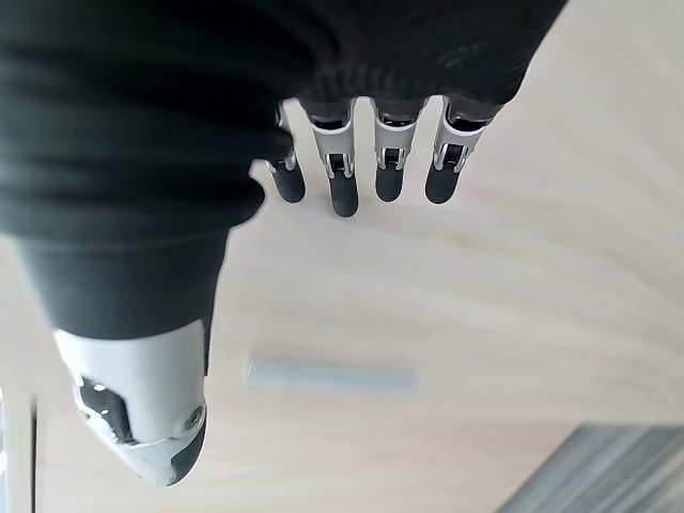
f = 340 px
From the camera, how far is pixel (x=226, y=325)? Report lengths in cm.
30.5 centimeters, roughly.
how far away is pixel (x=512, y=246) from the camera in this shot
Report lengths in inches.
About 14.2 inches from the camera.
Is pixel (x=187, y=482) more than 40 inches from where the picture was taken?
No
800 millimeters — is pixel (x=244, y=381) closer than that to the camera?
Yes
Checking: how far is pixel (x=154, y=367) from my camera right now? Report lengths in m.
The camera is 0.064 meters from pixel (x=154, y=367).
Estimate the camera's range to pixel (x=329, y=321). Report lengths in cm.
33.5 centimeters from the camera.
